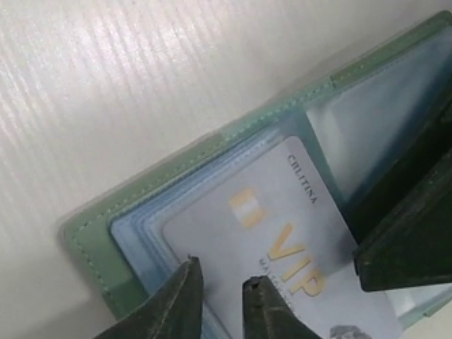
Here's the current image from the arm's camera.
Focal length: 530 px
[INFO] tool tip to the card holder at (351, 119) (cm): 8
